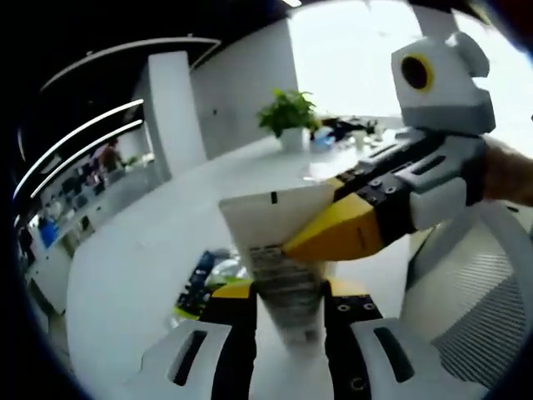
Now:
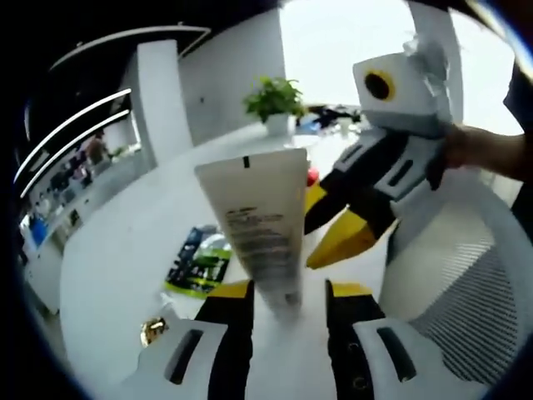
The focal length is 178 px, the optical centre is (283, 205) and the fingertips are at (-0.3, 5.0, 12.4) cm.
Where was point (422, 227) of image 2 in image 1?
[449, 248]
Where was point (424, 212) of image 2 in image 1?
[451, 228]
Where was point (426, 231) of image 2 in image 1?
[453, 252]
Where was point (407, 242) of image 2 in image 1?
[432, 265]
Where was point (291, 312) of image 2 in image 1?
[309, 349]
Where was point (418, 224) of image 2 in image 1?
[444, 244]
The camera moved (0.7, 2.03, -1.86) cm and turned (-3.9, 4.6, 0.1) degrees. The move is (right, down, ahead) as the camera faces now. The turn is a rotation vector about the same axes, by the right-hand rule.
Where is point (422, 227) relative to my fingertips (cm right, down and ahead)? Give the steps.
Match in image 1: (449, 248)
Lens distortion: too large to triangulate
Depth by eye ≈ 20.1 cm
Right of the camera ≈ 20.6 cm
Down from the camera ≈ 3.2 cm
Offset = (right, down, depth) - fingertips = (20.6, 3.2, 20.1) - (-0.3, 5.0, 12.4) = (20.9, -1.8, 7.7) cm
If I closed now, would that point be between the fingertips? no
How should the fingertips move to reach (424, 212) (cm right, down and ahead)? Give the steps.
Match in image 1: (451, 228)
Lens distortion: too large to triangulate
Depth by eye ≈ 19.9 cm
Right of the camera ≈ 20.7 cm
Down from the camera ≈ 1.1 cm
Offset = (right, down, depth) - fingertips = (20.7, 1.1, 19.9) - (-0.3, 5.0, 12.4) = (21.0, -3.9, 7.5) cm
If I closed now, would that point be between the fingertips? no
